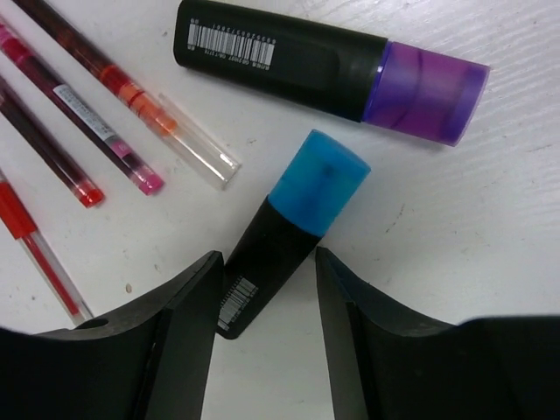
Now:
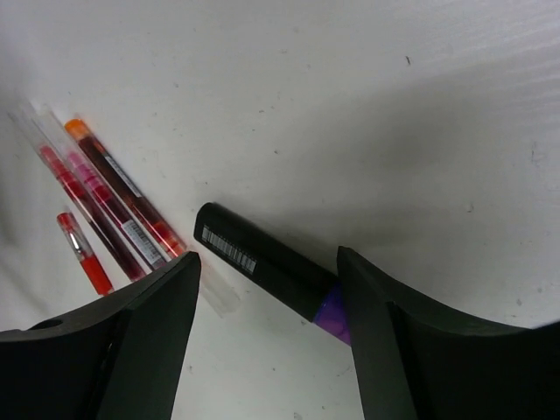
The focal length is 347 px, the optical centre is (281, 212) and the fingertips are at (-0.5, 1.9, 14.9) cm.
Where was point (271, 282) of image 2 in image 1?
[300, 67]
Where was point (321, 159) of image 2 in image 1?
out of view
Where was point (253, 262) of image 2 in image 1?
[270, 45]
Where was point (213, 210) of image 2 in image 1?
[197, 3]
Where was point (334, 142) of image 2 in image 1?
out of view
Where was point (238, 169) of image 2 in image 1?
out of view
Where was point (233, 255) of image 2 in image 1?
[238, 51]
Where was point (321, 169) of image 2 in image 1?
out of view
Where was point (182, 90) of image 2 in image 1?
out of view
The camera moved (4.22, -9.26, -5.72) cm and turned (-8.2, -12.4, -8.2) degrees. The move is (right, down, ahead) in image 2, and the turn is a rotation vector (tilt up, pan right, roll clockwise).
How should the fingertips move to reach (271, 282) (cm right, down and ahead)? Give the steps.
In image 1: (300, 67)
Lens distortion: small
Corrected for the turn = (300, 67) rotated by (8.2, 12.4, 8.2) degrees = (409, 7)
Disparity in y = 7 - 282 = -275 px
Pixels from centre = 7 - 212 = -205 px
Depth = (focal length * move down - pixels from centre * move ahead) / disparity = (347 * (-9.26) - (-205) * (-5.72)) / (-275) = (-3213.22 - 1172.6) / (-275) = -4385.82 / (-275) = 15.9 cm
Right of the camera = (x - centre x) * depth / focal length = (271 - 281) * 15.9 / 347 = -0.5 cm
Down from the camera = (y - centre y) * depth / focal length = (282 - 212) * 15.9 / 347 = 3.2 cm
Offset = (right, down, depth) - fingertips = (-0.5, 3.2, 15.9) - (-0.5, 1.9, 14.9) = (0.0, 1.3, 1.0) cm
Between the fingers? maybe
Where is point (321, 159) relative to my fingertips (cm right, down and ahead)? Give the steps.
In image 1: out of view, so can't triangulate
Estimated depth ~ 13.9 cm
Right of the camera = (x - centre x) * depth / focal length = (321 - 281) * 13.9 / 347 = 1.6 cm
Down from the camera = (y - centre y) * depth / focal length = (159 - 212) * 13.9 / 347 = -2.1 cm
Offset = (right, down, depth) - fingertips = (1.6, -2.1, 13.9) - (-0.5, 1.9, 14.9) = (2.1, -4.0, -1.0) cm
Between the fingers? no
